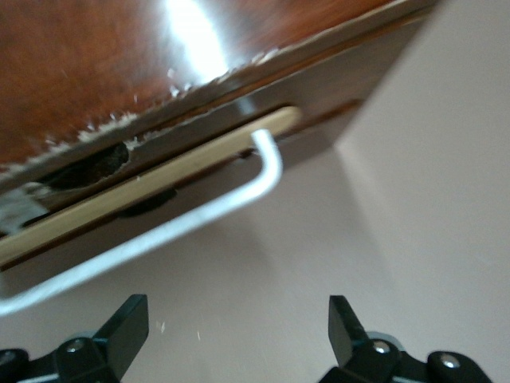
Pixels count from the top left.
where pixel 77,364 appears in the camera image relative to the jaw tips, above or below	Below.
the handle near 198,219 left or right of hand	Left.
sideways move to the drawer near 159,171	1.5 inches to the left.
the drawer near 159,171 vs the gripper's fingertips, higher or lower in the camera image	Higher.
